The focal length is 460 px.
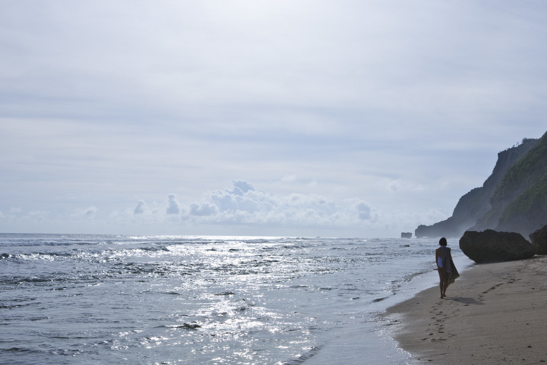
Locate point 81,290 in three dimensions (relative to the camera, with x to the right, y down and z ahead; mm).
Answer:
(-6613, 3700, 15938)

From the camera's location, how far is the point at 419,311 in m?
11.0

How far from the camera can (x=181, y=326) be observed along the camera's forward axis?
9892mm

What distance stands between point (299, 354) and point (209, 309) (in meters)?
5.08

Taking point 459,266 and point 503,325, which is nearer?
point 503,325

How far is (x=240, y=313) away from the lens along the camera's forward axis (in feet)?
37.6

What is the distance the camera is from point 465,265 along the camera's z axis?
80.6ft

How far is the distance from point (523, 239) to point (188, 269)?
18.5 meters

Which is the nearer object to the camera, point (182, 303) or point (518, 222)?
point (182, 303)

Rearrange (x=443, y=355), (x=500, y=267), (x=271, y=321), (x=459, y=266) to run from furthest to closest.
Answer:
(x=459, y=266) > (x=500, y=267) > (x=271, y=321) > (x=443, y=355)

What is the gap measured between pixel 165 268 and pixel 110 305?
14088 millimetres

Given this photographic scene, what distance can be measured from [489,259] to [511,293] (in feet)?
47.7

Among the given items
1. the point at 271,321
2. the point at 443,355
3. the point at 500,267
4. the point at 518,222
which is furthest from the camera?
the point at 518,222

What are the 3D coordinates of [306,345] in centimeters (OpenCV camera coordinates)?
(59, 287, 812)

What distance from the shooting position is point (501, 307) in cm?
965

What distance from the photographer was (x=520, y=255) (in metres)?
23.7

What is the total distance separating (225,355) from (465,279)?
12227 millimetres

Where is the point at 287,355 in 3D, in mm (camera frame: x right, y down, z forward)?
(221, 2803, 7458)

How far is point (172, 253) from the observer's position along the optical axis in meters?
46.7

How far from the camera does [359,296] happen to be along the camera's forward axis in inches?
568

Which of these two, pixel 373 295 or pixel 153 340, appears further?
pixel 373 295

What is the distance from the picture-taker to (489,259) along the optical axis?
2480cm

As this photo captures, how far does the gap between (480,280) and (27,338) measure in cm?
1390
